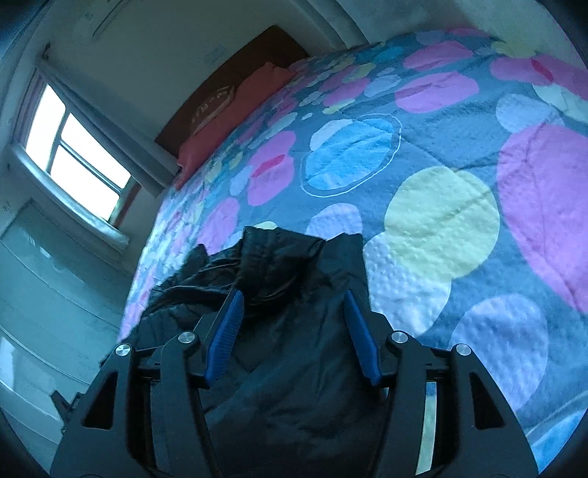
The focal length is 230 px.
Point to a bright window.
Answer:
(73,154)

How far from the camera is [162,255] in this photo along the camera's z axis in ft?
2.15

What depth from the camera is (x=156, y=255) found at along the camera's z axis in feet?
2.42

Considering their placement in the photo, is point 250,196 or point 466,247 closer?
point 466,247

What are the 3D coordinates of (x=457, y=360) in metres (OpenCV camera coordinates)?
(0.056, 0.042, 0.055)

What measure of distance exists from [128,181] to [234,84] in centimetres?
133.8

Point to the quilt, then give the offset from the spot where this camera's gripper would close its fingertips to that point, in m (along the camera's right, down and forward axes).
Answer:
(459,206), offset (0.122, -0.061, 0.007)

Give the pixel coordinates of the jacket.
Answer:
(282, 355)

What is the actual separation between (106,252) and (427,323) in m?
2.81

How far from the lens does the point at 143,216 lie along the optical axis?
71.51 inches

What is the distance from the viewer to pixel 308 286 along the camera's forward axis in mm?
173

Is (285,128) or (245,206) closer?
(245,206)

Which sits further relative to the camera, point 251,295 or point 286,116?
point 286,116

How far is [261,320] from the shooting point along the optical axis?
178mm

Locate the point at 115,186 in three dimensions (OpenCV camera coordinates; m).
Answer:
(-1.797, -0.516, 1.693)

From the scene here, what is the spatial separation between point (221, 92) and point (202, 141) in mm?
326

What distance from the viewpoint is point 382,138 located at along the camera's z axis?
0.777 feet

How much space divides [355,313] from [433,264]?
79mm

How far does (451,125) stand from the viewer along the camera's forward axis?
0.17 metres

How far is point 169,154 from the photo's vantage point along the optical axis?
1.45 m
